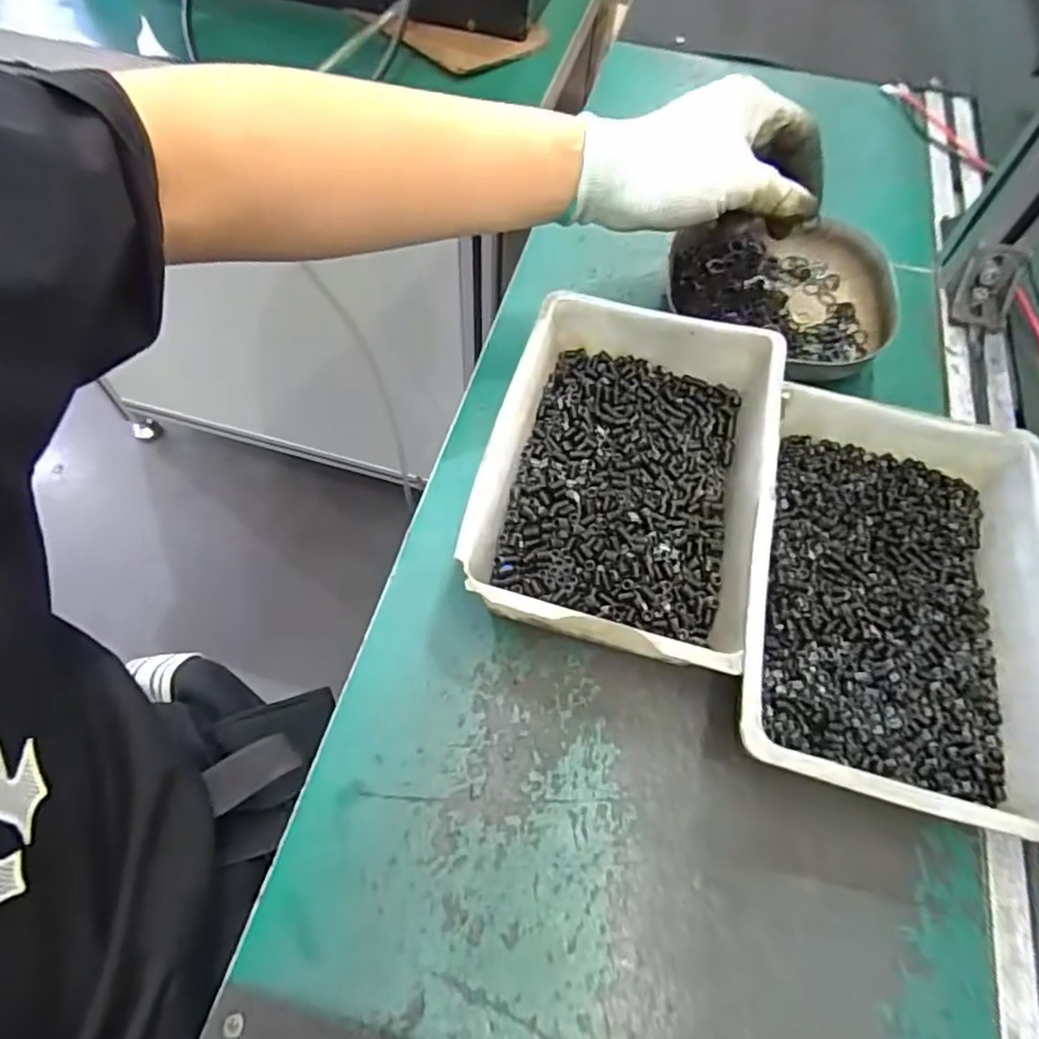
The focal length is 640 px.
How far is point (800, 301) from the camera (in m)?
0.415
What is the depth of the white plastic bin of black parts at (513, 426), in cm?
34.7
